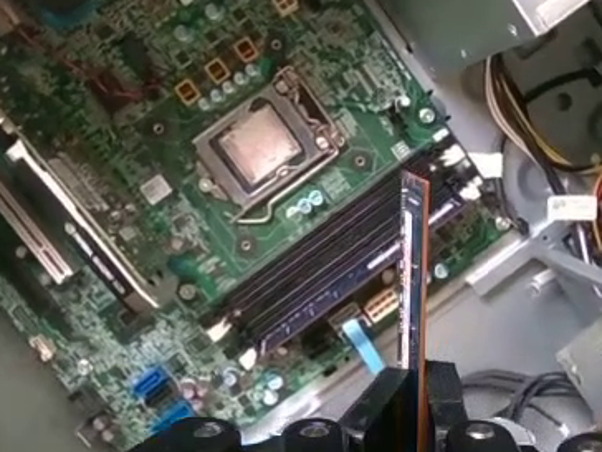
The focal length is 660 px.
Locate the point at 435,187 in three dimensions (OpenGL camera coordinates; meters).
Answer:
(0.071, 0.020, -0.341)

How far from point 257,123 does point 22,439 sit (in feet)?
0.600

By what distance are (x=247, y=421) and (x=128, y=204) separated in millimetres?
135

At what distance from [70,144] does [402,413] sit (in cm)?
22.4

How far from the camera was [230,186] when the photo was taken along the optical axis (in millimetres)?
345

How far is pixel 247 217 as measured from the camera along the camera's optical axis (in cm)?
35.0

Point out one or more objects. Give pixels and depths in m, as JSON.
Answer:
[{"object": "processor socket", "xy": [262, 149], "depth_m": 0.341}]

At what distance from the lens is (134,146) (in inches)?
13.58

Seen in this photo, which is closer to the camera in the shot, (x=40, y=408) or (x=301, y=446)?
(x=301, y=446)

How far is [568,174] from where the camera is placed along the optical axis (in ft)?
1.167

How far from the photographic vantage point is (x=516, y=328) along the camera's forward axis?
38.1 centimetres

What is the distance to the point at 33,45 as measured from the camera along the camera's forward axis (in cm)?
33.7

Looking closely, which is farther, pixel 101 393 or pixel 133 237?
pixel 101 393

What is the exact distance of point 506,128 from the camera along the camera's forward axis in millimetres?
348

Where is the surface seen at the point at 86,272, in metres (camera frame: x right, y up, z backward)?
(-0.111, -0.024, -0.351)

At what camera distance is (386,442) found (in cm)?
13.4

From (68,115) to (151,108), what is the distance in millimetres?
42

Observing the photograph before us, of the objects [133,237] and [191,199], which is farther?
[191,199]
